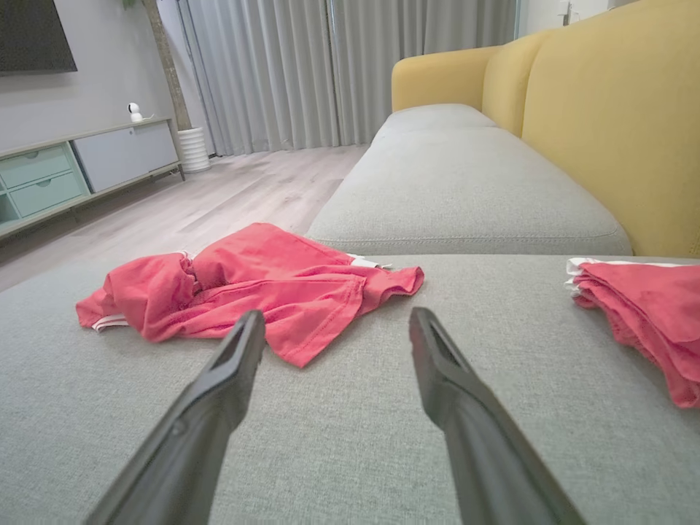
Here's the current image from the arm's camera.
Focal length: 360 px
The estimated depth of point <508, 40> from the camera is 125.4 in.
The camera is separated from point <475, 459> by 2.5 in.
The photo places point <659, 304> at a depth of 9.4 in.
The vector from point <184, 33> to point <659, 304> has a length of 175.3 in.
